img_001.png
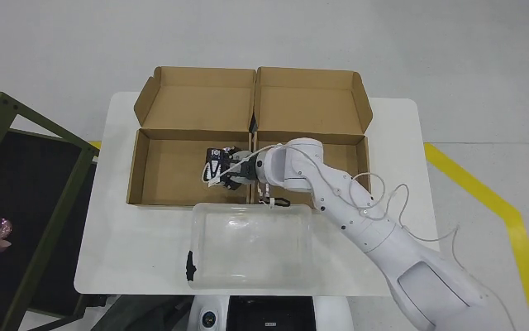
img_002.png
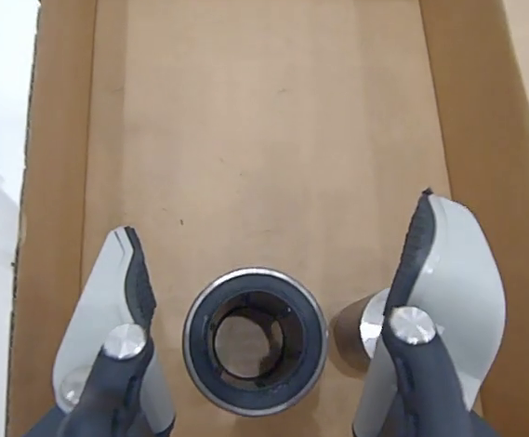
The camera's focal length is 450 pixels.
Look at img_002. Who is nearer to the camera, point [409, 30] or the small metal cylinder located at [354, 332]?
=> the small metal cylinder located at [354, 332]
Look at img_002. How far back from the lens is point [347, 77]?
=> ~0.262 m
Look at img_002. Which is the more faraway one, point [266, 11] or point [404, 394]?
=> point [266, 11]
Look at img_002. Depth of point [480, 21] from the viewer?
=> ~0.223 m
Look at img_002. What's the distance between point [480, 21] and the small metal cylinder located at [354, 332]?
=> ~0.172 m
